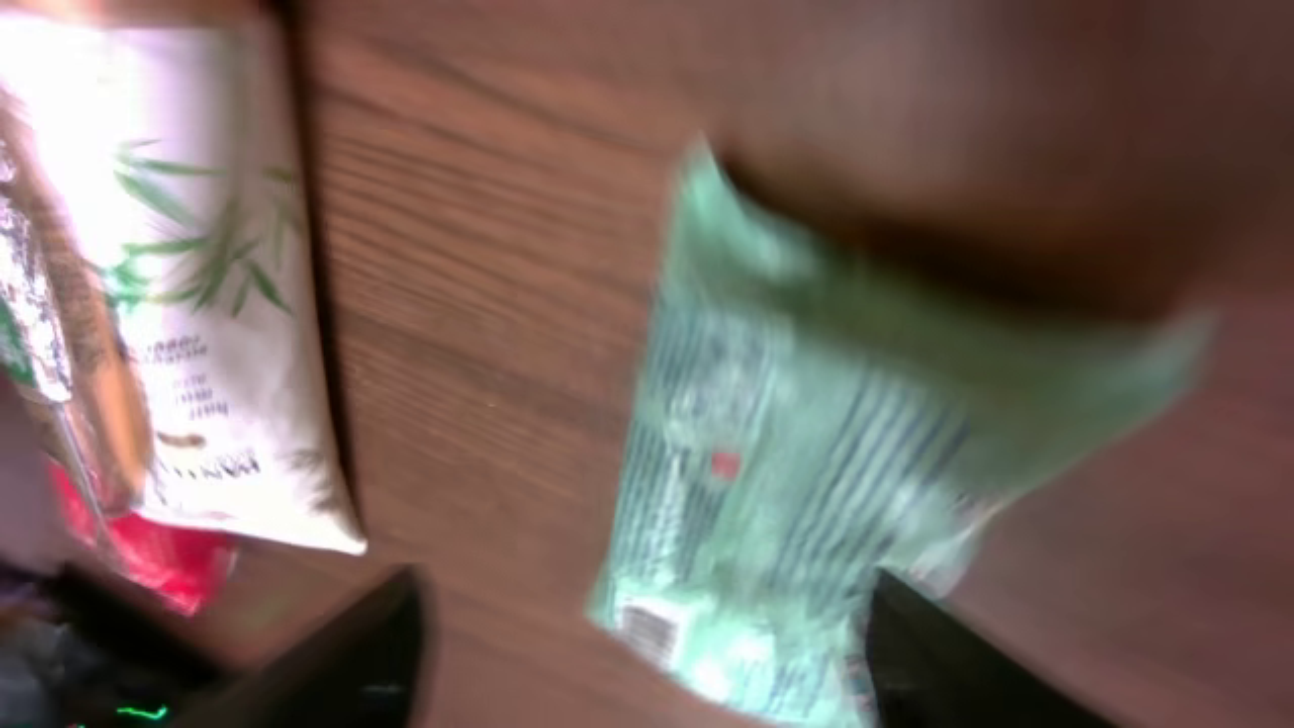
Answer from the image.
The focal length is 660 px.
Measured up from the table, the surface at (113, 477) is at 0.040 m.
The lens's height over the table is 0.117 m.
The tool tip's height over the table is 0.059 m.
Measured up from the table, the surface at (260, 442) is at 0.029 m.
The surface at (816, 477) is 0.023 m above the table.
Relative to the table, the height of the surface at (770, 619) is 0.026 m.
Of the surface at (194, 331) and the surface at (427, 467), the surface at (194, 331) is higher.
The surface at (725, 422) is 0.022 m above the table.
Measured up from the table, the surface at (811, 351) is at 0.020 m.
